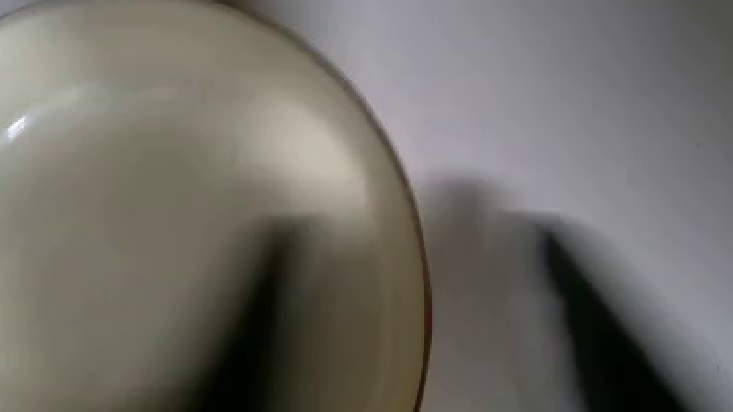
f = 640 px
1. The shallow cream dish seen at <77, 267> — depth?
14.4 cm
2. What's the depth to point <91, 397>?
14.0 cm
3. Say the depth of point <551, 177>.
15.2 cm
4. please estimate depth for point <56, 140>
14.4 cm
5. Work out how far point <653, 159> is from the shallow cream dish seen at <77, 267>.
13.3 cm
